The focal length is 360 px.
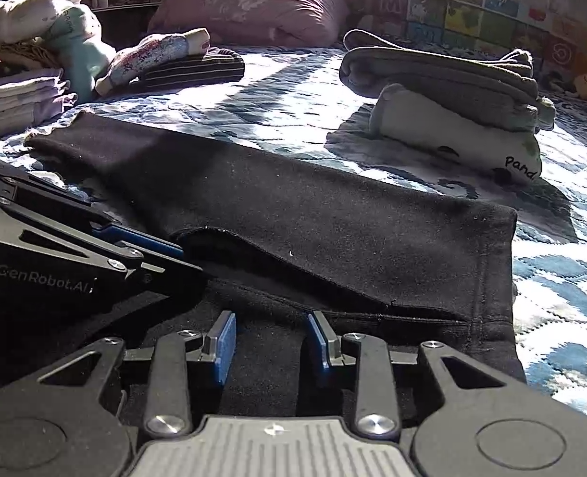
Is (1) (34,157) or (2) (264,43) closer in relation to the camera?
(1) (34,157)

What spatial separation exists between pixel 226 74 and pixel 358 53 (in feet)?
0.893

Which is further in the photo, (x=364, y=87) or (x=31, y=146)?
(x=364, y=87)

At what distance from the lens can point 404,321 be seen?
0.154 metres

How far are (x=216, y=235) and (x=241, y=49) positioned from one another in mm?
1044

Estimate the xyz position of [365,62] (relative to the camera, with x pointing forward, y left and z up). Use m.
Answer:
(0.382, -0.088, 0.207)

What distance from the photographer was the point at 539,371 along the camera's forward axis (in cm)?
13.8

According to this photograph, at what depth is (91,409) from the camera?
5.4cm

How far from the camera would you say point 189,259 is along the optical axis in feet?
0.608

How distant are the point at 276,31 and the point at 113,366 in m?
1.282

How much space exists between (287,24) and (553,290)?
3.973ft

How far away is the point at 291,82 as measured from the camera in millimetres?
588

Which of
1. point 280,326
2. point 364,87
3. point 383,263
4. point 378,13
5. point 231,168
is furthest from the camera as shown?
point 378,13

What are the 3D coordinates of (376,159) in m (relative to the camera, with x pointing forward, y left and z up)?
(0.331, -0.080, 0.075)

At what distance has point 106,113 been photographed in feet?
1.322

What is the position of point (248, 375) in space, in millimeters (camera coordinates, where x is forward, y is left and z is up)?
(127, 16, -51)

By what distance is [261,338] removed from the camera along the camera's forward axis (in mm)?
140

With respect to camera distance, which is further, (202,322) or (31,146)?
(31,146)

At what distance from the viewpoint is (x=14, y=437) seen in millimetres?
40

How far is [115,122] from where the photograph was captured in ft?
1.135

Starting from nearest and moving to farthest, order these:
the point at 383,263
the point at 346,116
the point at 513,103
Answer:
the point at 383,263, the point at 513,103, the point at 346,116

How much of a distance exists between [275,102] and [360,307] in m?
0.362

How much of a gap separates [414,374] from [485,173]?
0.313 m
